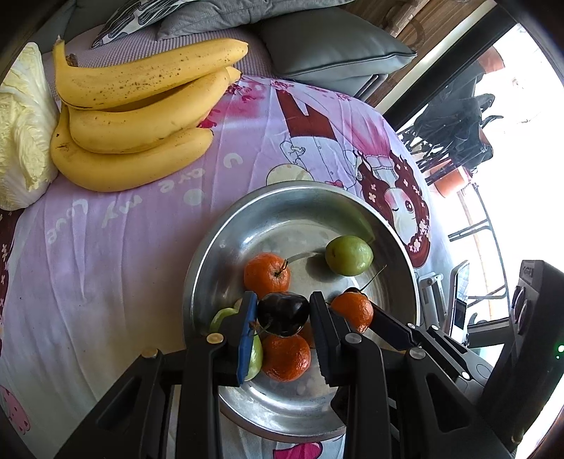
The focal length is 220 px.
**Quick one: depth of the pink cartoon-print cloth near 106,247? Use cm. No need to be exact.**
That's 14 cm.

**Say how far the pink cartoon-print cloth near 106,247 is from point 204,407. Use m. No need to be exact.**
The distance is about 0.16 m.

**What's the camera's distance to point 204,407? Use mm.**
About 48 mm from the camera.

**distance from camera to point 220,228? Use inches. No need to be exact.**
It's roughly 6 in from the lens.

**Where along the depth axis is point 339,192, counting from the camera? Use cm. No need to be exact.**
Roughly 21 cm from the viewpoint.

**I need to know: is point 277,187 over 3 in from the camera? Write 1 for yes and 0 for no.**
1

